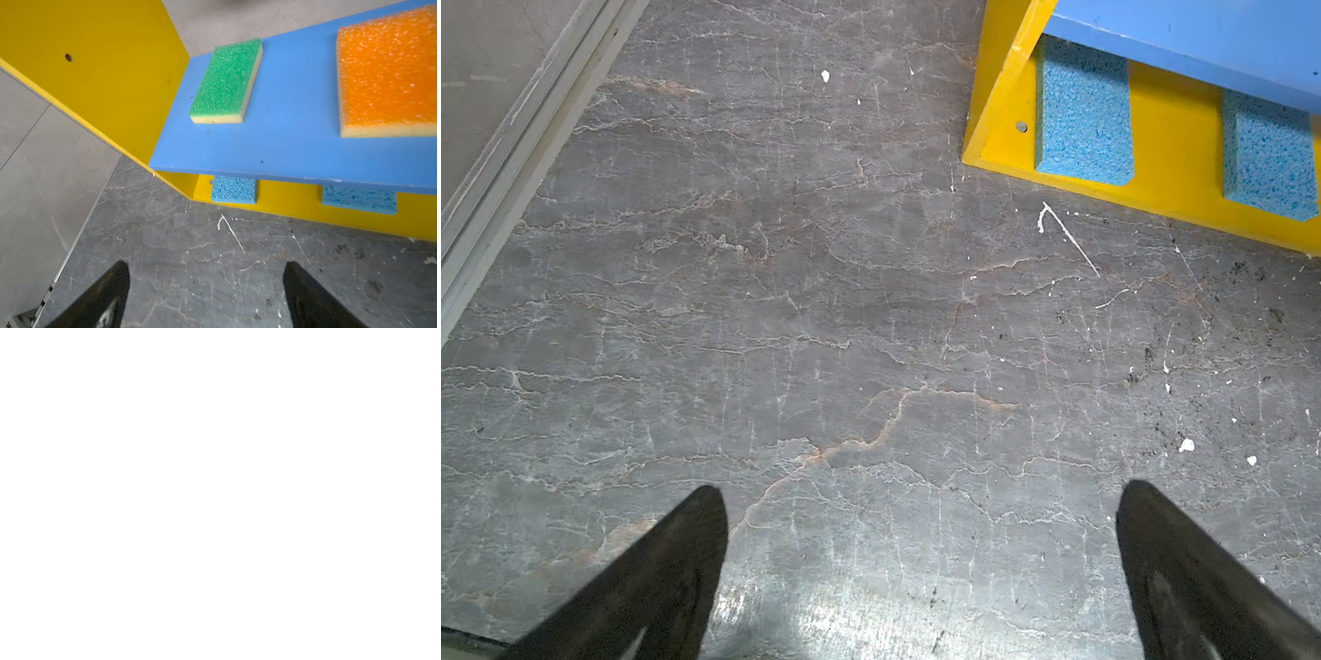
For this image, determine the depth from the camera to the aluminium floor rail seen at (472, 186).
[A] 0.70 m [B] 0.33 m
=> B
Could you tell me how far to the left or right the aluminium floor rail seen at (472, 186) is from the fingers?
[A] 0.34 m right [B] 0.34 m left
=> B
